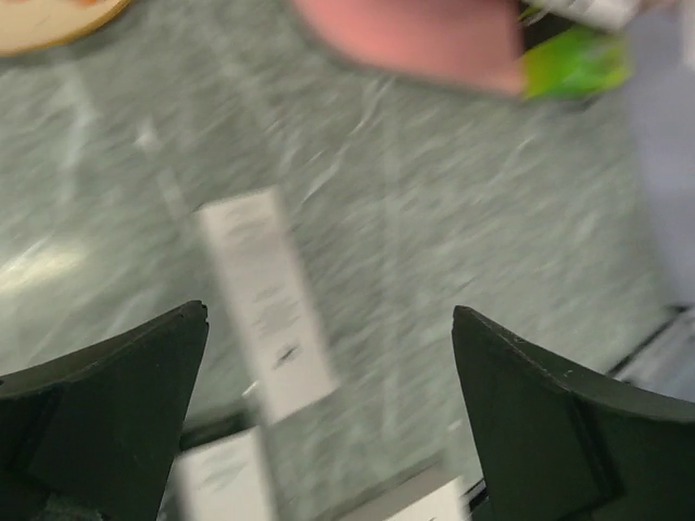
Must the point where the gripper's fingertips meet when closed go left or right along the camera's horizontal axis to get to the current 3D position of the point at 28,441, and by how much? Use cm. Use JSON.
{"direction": "left", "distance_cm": 4.5}

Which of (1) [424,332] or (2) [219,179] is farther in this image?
(1) [424,332]

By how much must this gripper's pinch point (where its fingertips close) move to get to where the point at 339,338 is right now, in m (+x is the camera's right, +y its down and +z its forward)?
(0.000, 0.048, 0.226)

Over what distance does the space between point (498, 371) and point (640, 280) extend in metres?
0.627

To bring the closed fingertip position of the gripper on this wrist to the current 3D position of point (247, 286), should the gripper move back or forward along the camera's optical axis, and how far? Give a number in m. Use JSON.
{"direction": "forward", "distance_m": 0.154}

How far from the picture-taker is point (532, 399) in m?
0.085

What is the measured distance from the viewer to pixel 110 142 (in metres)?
0.295

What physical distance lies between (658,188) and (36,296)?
76.1 centimetres

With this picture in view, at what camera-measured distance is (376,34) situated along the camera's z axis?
14.37 inches

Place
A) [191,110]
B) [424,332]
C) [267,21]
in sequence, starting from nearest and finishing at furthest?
1. [191,110]
2. [267,21]
3. [424,332]

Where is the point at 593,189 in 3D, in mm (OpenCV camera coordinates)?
(324, -97, 552)

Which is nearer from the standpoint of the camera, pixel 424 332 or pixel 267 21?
pixel 267 21

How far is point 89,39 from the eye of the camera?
0.289 metres

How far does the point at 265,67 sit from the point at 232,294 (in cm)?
18.9

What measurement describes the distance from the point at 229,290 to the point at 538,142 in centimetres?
40.5

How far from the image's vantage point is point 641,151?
0.608 meters

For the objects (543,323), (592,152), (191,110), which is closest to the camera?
(191,110)

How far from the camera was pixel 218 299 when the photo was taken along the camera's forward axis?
0.328 metres

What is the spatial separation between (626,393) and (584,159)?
1.832ft

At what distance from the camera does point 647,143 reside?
0.612m

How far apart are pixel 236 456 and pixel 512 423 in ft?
0.829

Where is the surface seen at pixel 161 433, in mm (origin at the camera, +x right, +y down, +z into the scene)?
(-50, 46, 113)

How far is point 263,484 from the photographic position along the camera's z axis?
0.307 metres

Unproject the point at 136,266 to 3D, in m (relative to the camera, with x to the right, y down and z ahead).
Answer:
(-0.149, 0.002, 0.301)

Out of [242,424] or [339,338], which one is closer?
[242,424]

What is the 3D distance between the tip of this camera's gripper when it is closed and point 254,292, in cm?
16.7

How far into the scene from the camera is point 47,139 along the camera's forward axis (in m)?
0.277
